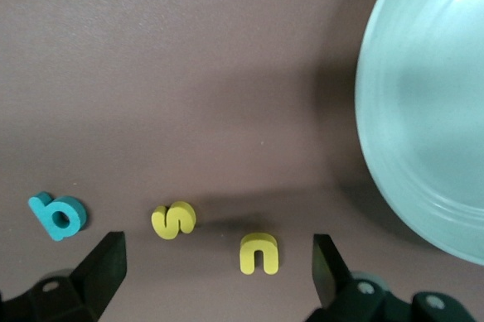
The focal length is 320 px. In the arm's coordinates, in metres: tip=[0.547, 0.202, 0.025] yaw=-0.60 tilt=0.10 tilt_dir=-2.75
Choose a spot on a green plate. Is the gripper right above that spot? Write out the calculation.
Green plate: pixel (439, 115)
Spot straight below the gripper: (227, 212)
Gap right in the image: about 0.116 m
Gap up in the image: about 0.060 m
Image right, in the arm's axes = (cos(yaw), sin(yaw)) = (cos(-0.60), sin(-0.60)) = (0.825, -0.565)
Image up, in the arm's axes = (-sin(yaw), cos(yaw)) = (0.565, 0.825)
Move = gap right * image right + gap up * image up = 0.116 * (0.825, -0.565) + 0.060 * (0.565, 0.825) = (0.130, -0.016) m
Target = tip + move = (0.547, 0.202) + (0.130, -0.016) = (0.677, 0.186) m
Length of the move = sqrt(0.130^2 + (-0.016)^2) = 0.131 m
Lined up (within 0.02 m)? 0.131 >= 0.02, so no
